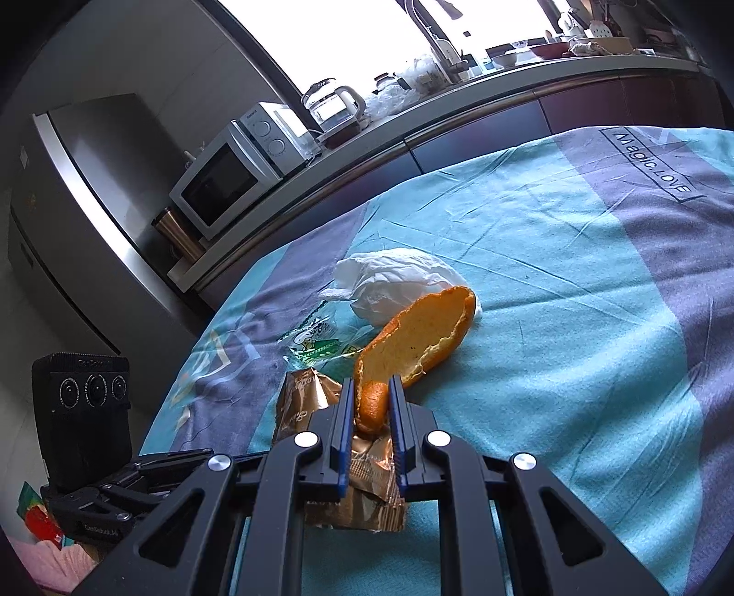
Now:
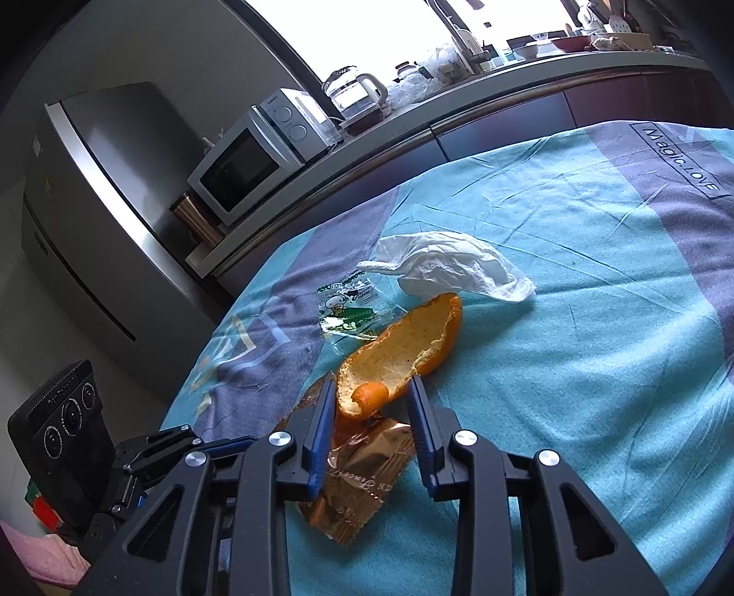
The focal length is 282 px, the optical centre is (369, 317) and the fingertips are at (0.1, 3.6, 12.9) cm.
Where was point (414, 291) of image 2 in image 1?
[366, 318]
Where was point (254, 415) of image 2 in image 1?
[227, 428]
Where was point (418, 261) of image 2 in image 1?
[366, 291]
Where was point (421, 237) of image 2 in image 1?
[369, 264]
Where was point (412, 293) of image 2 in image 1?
[365, 319]
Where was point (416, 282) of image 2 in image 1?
[365, 311]
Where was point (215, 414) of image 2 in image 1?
[193, 427]
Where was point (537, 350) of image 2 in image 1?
[481, 367]
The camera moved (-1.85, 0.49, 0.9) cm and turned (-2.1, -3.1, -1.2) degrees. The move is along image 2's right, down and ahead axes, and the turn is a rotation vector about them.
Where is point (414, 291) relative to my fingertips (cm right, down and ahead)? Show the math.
Same point in image 1: (366, 318)
Lens distortion: small
Corrected for the turn = (366, 318) rotated by (2.1, 3.1, 1.2) degrees = (381, 308)
Disparity in x = 381 - 414 = -33 px
Pixels from centre = 381 - 369 = 12 px
Depth = (focal length * move right - pixels from centre * move ahead) / disparity = (282 * (-1.85) - 12 * 0.9) / (-33) = (-521.7 - 10.8) / (-33) = -532.5 / (-33) = 16.1 cm
Right of the camera = (x - centre x) * depth / focal length = (414 - 369) * 16.1 / 282 = 2.6 cm
Down from the camera = (y - centre y) * depth / focal length = (291 - 317) * 16.1 / 282 = -1.5 cm
Offset = (right, down, depth) - fingertips = (2.6, -1.5, 16.1) - (0.1, 3.6, 12.9) = (2.5, -5.1, 3.2) cm
If I closed now, would that point be between the fingertips? no
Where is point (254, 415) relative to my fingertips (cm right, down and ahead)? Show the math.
Same point in image 1: (227, 428)
Lens distortion: too large to triangulate
Depth: about 20.5 cm
Right of the camera: about -9.3 cm
Down from the camera: about 7.9 cm
Offset = (right, down, depth) - fingertips = (-9.3, 7.9, 20.5) - (0.1, 3.6, 12.9) = (-9.4, 4.3, 7.6) cm
If I closed now, would that point be between the fingertips? no
